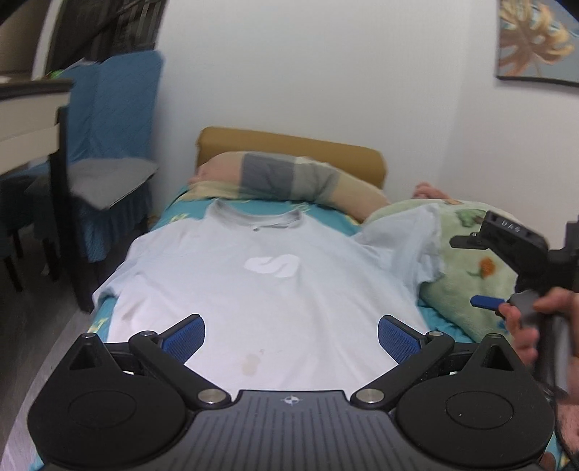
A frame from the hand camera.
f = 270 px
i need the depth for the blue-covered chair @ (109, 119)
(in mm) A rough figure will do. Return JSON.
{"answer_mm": 840}
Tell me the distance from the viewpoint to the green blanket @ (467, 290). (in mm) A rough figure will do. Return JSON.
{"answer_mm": 429}
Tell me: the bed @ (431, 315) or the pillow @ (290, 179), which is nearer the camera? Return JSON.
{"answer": "bed"}
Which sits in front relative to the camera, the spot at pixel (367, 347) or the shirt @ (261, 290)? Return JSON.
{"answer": "spot at pixel (367, 347)"}
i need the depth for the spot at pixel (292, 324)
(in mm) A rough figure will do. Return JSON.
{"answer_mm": 360}
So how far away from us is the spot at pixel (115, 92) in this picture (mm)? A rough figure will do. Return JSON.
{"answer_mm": 799}
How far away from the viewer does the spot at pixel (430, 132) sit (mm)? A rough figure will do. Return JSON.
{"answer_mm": 1152}
